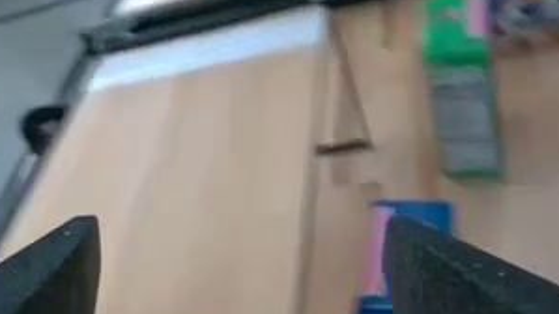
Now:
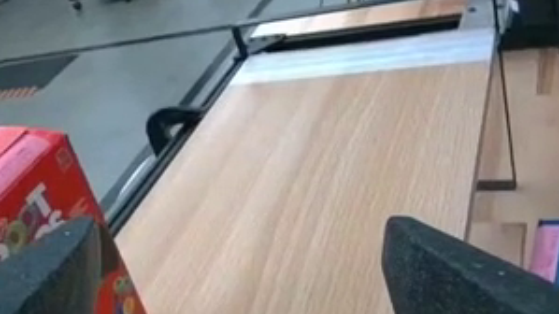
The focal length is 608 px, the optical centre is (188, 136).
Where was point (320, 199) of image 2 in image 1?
[178, 210]
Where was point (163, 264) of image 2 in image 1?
hidden
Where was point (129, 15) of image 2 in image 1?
out of view
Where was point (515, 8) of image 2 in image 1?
out of view
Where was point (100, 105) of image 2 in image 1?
out of view
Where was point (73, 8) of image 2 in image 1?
out of view
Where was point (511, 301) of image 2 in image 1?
on the gripper
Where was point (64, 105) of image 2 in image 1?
out of view
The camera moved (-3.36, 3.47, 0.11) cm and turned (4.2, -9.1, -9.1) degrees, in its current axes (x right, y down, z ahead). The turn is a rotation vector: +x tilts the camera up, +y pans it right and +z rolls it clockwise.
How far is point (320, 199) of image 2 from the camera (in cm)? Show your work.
Same point in image 1: (178, 210)
Lens distortion: small
With the camera's turn undone = (178, 210) rotated by (-4.2, 9.1, 9.1) degrees = (260, 262)
Shift in y = 262 - 199 = 63 px
Pixels from centre = 262 - 136 = 126 px
Depth = (focal length * move down - pixels from centre * move ahead) / shift = (608 * 3.47 - 126 * 0.11) / 63 = (2109.76 - 13.86) / 63 = 2095.9 / 63 = 33.3 cm
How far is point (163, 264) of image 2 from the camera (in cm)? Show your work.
Same point in image 1: hidden, so can't triangulate
Depth by eye: about 33.3 cm
